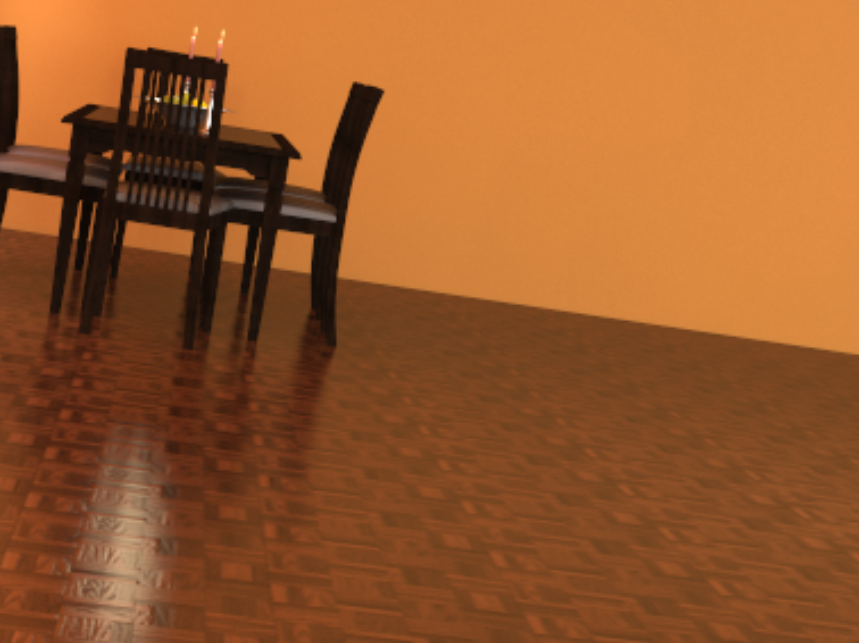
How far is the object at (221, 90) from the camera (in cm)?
615.6
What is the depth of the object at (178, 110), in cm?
641.2
